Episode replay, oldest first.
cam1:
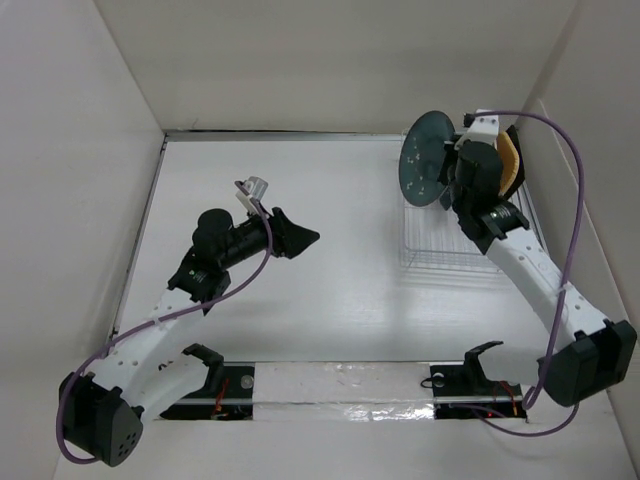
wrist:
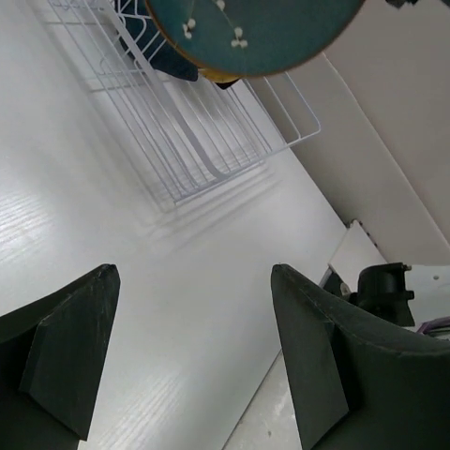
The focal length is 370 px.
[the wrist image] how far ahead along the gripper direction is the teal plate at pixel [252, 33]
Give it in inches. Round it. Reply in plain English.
The fingertips would draw level with the teal plate at pixel [252, 33] after a forward move of 10 in.

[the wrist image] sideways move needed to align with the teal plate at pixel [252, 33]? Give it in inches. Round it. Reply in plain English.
The horizontal offset in the image from the tool tip to the teal plate at pixel [252, 33] is 2 in right.

